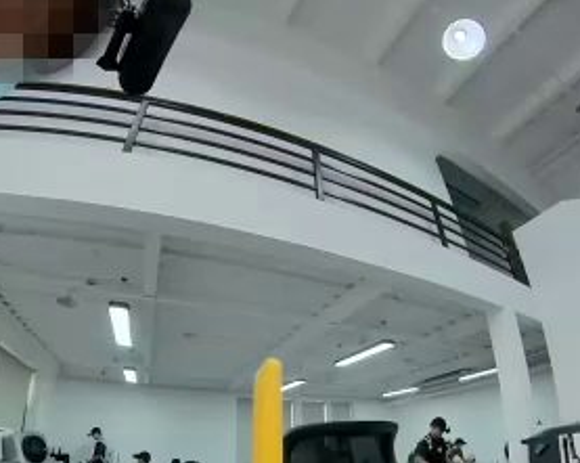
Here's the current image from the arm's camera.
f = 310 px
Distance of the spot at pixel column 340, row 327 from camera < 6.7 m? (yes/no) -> yes
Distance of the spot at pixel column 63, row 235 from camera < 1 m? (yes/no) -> no
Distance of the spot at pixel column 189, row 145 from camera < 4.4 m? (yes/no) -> yes
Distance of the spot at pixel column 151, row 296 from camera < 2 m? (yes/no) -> no
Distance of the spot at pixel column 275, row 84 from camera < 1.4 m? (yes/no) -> no
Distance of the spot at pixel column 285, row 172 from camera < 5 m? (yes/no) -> yes
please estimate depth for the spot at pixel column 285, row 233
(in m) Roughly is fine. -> Depth: 2.1 m.
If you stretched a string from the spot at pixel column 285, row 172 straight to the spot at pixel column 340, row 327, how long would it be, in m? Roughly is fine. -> About 1.9 m apart.
